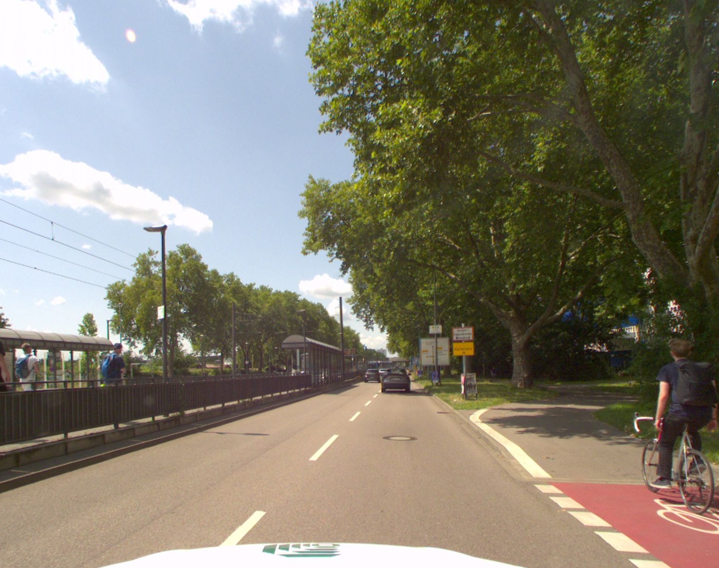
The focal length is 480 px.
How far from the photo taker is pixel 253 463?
7.17 m

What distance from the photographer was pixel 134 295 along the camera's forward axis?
55257mm

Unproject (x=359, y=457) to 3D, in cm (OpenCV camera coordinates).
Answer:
(-1, 302, 813)

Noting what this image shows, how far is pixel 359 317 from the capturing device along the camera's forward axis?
6674cm

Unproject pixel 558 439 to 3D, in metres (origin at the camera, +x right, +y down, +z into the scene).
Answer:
(3.94, 3.11, 9.77)

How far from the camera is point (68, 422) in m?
7.09

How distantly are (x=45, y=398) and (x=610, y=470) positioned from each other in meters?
8.73

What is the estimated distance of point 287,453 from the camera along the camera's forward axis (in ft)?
26.9

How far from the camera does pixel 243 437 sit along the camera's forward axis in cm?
1009

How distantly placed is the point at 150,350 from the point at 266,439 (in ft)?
177

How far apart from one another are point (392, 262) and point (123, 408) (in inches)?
811

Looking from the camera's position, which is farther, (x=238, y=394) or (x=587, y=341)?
(x=587, y=341)

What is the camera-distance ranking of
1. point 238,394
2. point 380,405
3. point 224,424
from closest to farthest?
point 224,424 → point 238,394 → point 380,405

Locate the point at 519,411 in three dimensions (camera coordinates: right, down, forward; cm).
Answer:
(517, 418, 1601)

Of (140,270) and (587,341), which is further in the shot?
(140,270)

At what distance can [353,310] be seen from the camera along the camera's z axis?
218ft

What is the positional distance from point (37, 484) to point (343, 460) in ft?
15.1

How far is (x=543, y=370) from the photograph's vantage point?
196 feet

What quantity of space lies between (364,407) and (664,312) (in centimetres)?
1069

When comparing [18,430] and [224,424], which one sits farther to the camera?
[224,424]

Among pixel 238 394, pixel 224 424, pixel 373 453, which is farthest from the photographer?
pixel 238 394

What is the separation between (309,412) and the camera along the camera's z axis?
641 inches

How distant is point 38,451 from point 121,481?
1.52 m
